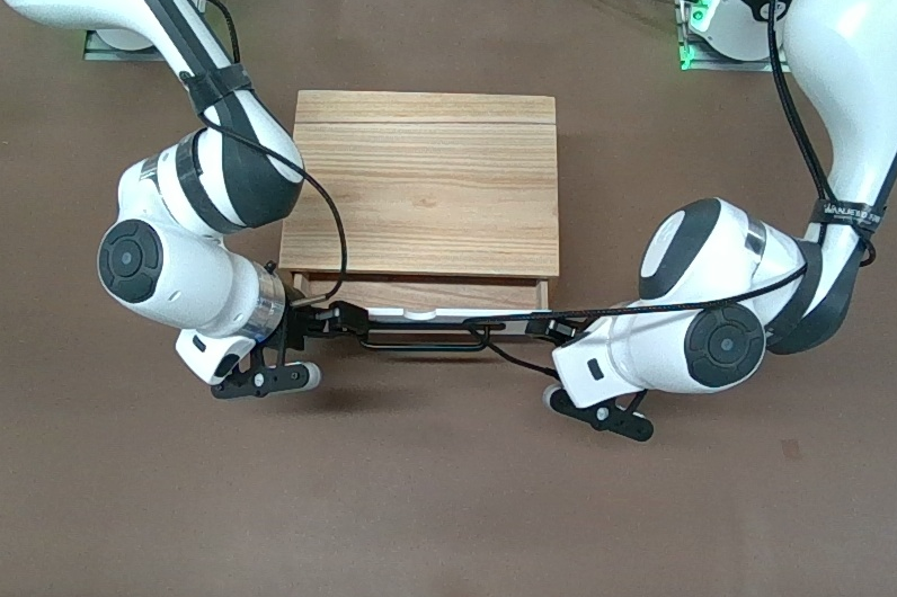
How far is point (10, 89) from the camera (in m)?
1.24
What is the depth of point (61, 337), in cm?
110.3
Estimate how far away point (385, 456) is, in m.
1.04
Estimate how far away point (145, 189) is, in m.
0.66
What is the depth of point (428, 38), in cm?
126.4
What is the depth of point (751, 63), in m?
1.25
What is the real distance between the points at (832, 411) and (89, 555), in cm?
106.4
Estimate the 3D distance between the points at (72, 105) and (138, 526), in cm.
71.0
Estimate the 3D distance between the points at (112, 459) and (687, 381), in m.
0.81
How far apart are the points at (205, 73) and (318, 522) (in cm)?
63.0
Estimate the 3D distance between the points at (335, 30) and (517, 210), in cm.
56.3
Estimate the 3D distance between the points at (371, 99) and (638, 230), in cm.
46.9
